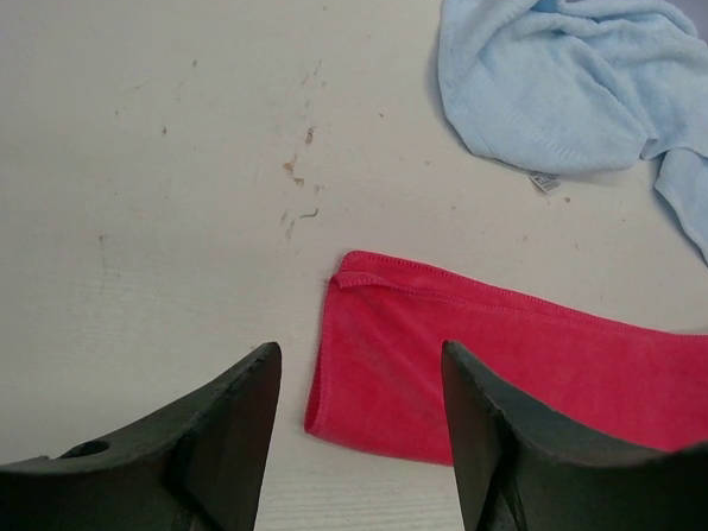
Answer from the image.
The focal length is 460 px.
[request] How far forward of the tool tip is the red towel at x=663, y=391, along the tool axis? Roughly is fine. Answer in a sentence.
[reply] For the fingertips to be even with the red towel at x=663, y=391, the arm must advance 0.12m.
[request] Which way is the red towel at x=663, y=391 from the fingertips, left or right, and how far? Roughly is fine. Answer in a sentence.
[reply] The arm's lateral step to align the jaws with the red towel at x=663, y=391 is 0.27m to the right.
